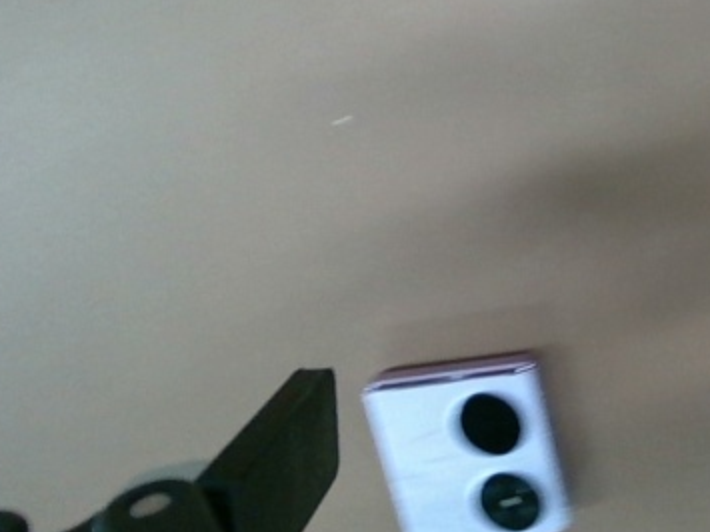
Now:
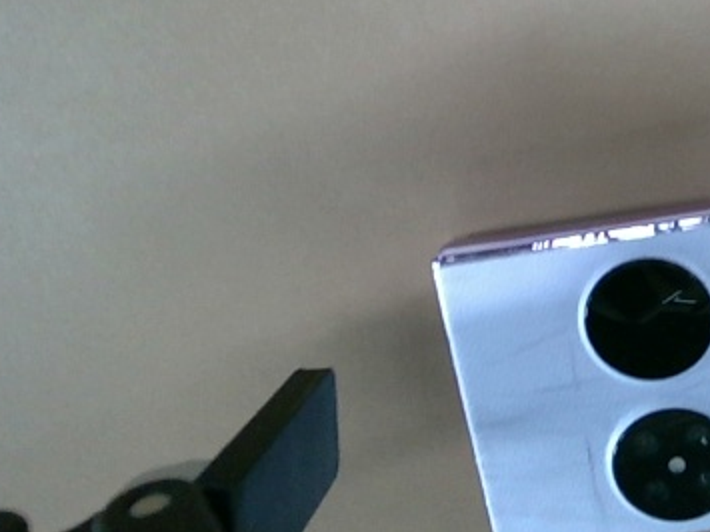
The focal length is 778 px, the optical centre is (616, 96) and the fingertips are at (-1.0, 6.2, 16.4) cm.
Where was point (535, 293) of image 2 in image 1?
[422, 408]
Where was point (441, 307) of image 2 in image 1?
[367, 415]
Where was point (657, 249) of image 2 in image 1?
[492, 386]
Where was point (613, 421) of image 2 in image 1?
[471, 478]
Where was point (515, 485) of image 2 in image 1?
[418, 511]
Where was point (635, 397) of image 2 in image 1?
[484, 465]
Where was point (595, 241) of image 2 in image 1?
[456, 381]
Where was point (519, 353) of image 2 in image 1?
[415, 441]
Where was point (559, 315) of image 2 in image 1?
[437, 421]
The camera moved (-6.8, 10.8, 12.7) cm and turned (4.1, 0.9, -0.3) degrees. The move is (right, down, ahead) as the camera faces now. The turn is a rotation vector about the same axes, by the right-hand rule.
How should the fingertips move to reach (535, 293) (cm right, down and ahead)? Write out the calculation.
Same point in image 1: (422, 408)
Lens distortion: small
Corrected for the turn = (422, 408) rotated by (-4.1, -0.9, 0.3) degrees = (401, 475)
Parallax in y = 475 − 293 = 182 px
Pixels from centre = 475 − 96 = 379 px
Depth = (focal length × move down − pixels from centre × move ahead) ÷ parallax = (778 × 10.8 − 379 × 12.7) ÷ 182 = (8402.4 − 4813.3) ÷ 182 = 3589.1 ÷ 182 = 19.7 cm
Right of the camera = (x − centre x) × depth ÷ focal length = (535 − 616) × 19.7 ÷ 778 = -2.1 cm
Down from the camera = (y − centre y) × depth ÷ focal length = (293 − 96) × 19.7 ÷ 778 = 5.0 cm
Offset = (right, down, depth) − fingertips = (-2.1, 5.0, 19.7) − (-1.0, 6.2, 16.4) = (-1.1, -1.2, 3.3) cm
Would closing now pinch that exact spot? no
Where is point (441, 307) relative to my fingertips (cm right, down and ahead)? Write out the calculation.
Same point in image 1: (367, 415)
Lens distortion: small
Corrected for the turn = (367, 415) rotated by (-4.1, -0.9, 0.3) degrees = (343, 483)
Parallax in y = 483 − 307 = 176 px
Pixels from centre = 483 − 96 = 387 px
Depth = (focal length × move down − pixels from centre × move ahead) ÷ parallax = (778 × 10.8 − 387 × 12.7) ÷ 176 = (8402.4 − 4914.9) ÷ 176 = 3487.5 ÷ 176 = 19.8 cm
Right of the camera = (x − centre x) × depth ÷ focal length = (441 − 616) × 19.8 ÷ 778 = -4.5 cm
Down from the camera = (y − centre y) × depth ÷ focal length = (307 − 96) × 19.8 ÷ 778 = 5.4 cm
Offset = (right, down, depth) − fingertips = (-4.5, 5.4, 19.8) − (-1.0, 6.2, 16.4) = (-3.5, -0.8, 3.4) cm
Would closing now pinch that exact spot? no
